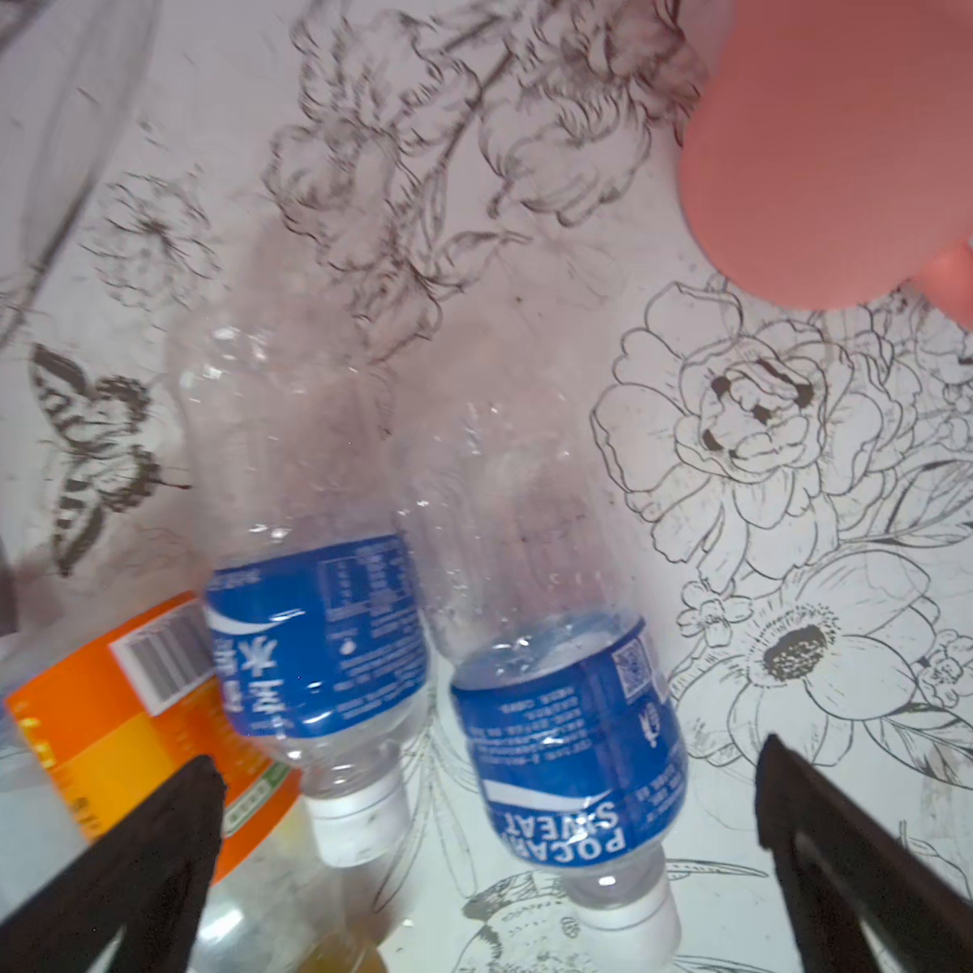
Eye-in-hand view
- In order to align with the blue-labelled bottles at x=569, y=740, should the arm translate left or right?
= right
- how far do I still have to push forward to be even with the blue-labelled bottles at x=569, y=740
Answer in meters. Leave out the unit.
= 0.038
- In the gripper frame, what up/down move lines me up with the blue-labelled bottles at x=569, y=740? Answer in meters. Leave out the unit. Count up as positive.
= -0.034
